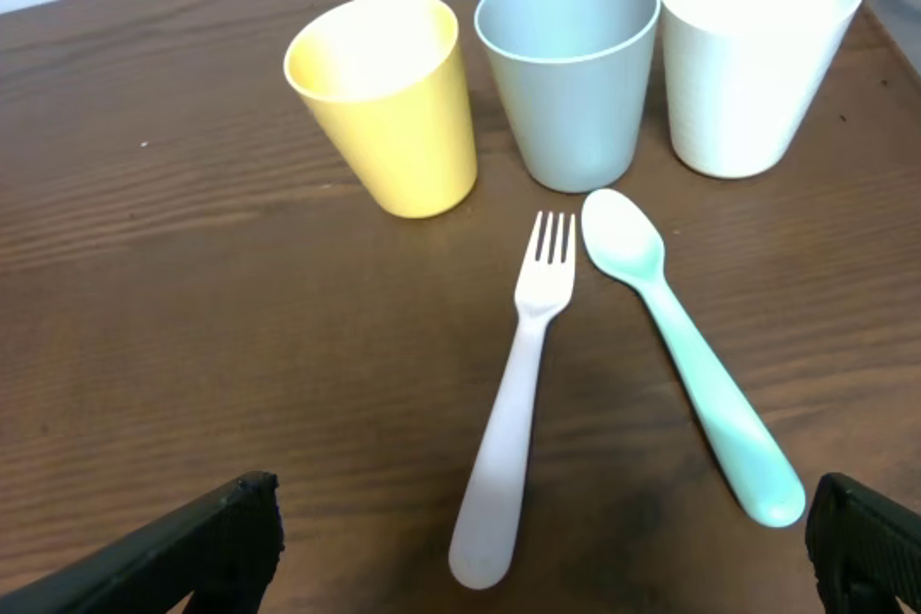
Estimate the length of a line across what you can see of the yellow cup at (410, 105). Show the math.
Physical size ≈ 6.5 cm
Endpoints: (316, 119), (466, 98)
Apparent size = √((466 − 316)² + (119 − 98)²) = 151 px
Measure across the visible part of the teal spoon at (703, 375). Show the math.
Physical size ≈ 16.4 cm
Endpoints: (592, 193), (792, 521)
Apparent size = √((792 − 592)² + (521 − 193)²) = 384 px
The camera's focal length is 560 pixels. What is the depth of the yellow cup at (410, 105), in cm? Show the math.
Depth = focal length × physical size ÷ apparent size = 560 × 6.5 ÷ 151 = 24.1 cm
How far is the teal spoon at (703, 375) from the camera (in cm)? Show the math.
Depth = focal length × physical size ÷ apparent size = 560 × 16.4 ÷ 384 = 23.9 cm
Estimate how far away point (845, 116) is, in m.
0.287
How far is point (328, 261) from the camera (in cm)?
28.1
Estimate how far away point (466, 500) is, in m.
0.203
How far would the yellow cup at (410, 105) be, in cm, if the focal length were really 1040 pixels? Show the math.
Depth = focal length × physical size ÷ apparent size = 1040 × 6.5 ÷ 151 = 44.8 cm
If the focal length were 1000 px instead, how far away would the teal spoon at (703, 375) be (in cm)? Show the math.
Depth = focal length × physical size ÷ apparent size = 1000 × 16.4 ÷ 384 = 42.7 cm
